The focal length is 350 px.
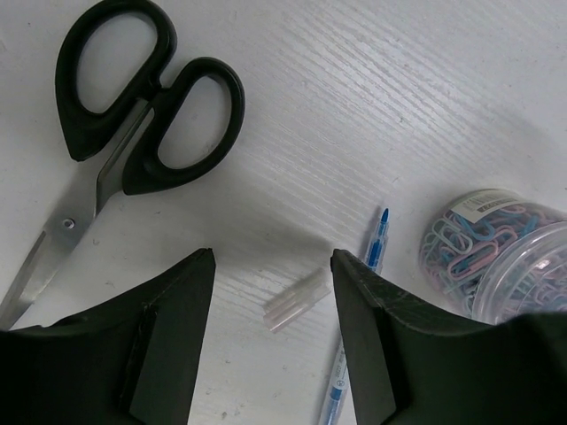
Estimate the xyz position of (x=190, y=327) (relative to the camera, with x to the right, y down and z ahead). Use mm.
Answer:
(-31, 35, 111)

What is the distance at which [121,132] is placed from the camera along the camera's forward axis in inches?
5.01

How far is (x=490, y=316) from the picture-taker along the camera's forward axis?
0.119 m

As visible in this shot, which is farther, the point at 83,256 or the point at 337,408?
the point at 337,408

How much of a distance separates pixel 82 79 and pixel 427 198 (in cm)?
14.4

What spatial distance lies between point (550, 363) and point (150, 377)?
0.077 meters

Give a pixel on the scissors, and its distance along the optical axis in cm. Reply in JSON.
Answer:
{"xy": [133, 115], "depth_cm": 12.6}

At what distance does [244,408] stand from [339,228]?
0.360 feet

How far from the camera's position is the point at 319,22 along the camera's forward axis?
0.125 meters

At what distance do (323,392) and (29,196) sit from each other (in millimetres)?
165

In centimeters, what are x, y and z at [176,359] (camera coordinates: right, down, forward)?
(-3.1, 4.1, 9.8)

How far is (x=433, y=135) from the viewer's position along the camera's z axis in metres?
0.143

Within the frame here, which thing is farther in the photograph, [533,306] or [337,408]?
[337,408]

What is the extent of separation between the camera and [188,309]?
4.32 inches

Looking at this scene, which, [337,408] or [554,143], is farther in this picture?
[337,408]

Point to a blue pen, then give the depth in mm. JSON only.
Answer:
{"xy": [337, 388], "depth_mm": 177}

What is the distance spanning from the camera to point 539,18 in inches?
5.20

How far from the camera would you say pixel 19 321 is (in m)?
0.153

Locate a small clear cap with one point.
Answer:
(297, 299)

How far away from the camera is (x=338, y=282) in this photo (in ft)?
0.429
